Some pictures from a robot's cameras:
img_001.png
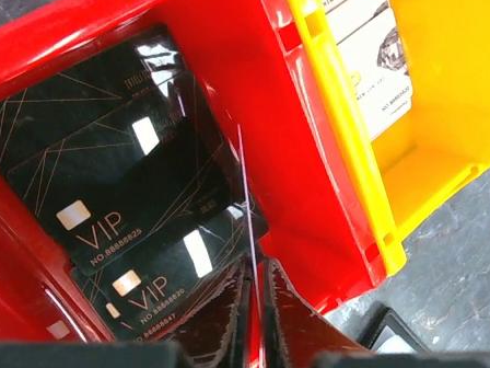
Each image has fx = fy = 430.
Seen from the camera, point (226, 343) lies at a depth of 79 mm.
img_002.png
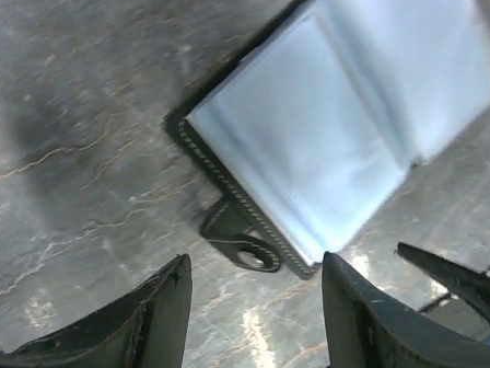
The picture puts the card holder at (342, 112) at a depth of 186 mm.
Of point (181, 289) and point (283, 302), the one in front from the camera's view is point (181, 289).
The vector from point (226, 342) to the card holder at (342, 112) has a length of 120 mm.
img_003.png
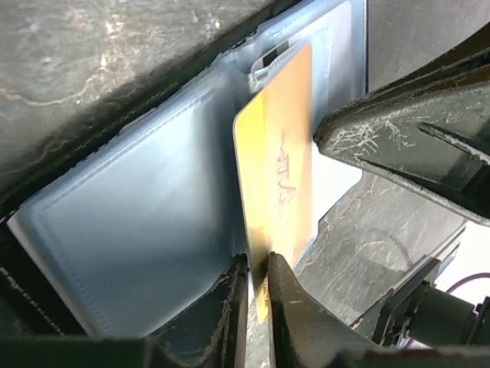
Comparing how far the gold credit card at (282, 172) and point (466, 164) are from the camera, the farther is point (466, 164).
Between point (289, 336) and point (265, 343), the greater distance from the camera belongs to point (265, 343).
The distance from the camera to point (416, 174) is 169 mm.
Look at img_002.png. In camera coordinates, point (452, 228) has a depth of 253 mm.
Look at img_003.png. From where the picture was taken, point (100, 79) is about 95 mm away.
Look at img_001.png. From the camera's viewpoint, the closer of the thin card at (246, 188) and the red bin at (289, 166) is the red bin.
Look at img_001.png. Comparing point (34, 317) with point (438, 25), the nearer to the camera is point (34, 317).
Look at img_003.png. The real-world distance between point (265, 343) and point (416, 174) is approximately 107 mm.
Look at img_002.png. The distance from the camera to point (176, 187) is 175 mm.
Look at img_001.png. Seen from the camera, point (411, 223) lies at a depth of 230 mm.
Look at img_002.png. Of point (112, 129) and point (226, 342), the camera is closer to point (112, 129).
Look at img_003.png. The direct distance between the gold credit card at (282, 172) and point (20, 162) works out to 80 mm.
